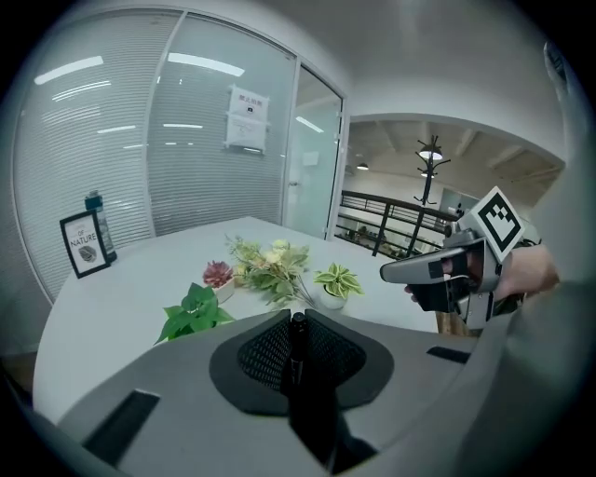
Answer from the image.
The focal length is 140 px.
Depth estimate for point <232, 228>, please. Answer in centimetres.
Around 67.9 centimetres
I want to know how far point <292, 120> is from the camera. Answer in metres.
Around 1.084 metres
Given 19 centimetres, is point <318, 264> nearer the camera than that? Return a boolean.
False
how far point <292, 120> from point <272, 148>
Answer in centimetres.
Around 37.4 centimetres
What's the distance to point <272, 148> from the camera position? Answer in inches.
Around 42.5 inches
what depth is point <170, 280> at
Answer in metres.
Around 0.286 metres
